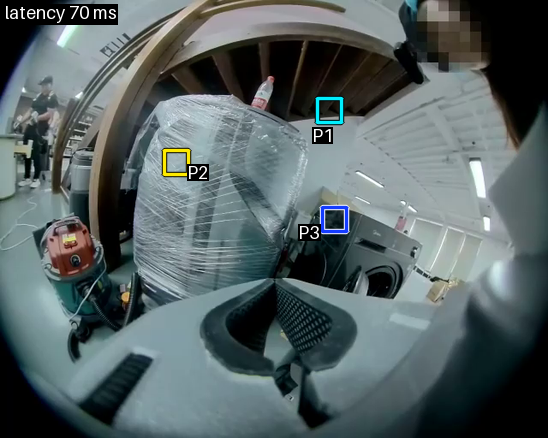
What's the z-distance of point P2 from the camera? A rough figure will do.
about 337 millimetres
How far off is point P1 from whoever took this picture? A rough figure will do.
about 1499 millimetres
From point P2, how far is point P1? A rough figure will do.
about 2112 millimetres
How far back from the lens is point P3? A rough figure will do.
about 677 millimetres
